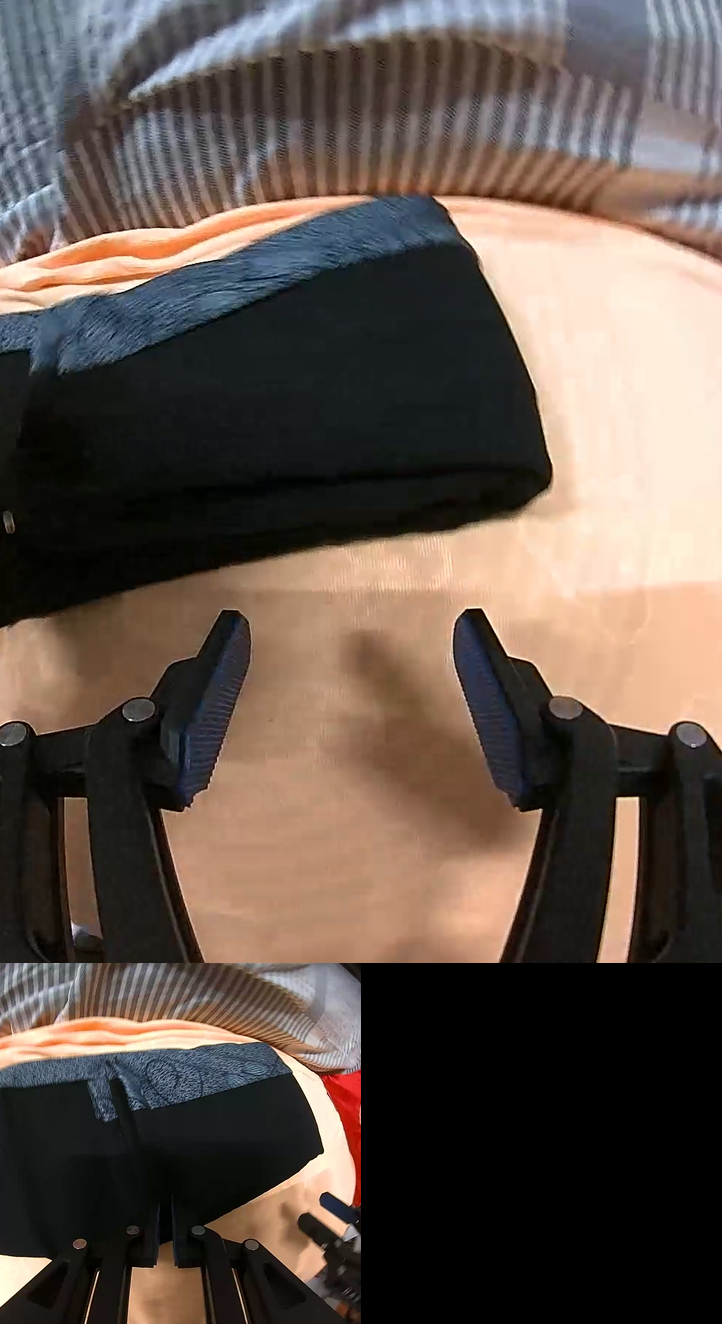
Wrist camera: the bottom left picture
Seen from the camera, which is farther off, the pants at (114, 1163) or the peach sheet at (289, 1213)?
The peach sheet.
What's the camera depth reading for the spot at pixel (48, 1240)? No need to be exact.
Roughly 9 centimetres.
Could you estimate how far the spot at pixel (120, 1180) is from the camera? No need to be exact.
Roughly 12 centimetres.
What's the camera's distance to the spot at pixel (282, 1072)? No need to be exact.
Roughly 17 centimetres.
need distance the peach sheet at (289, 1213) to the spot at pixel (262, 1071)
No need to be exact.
Roughly 18 centimetres.
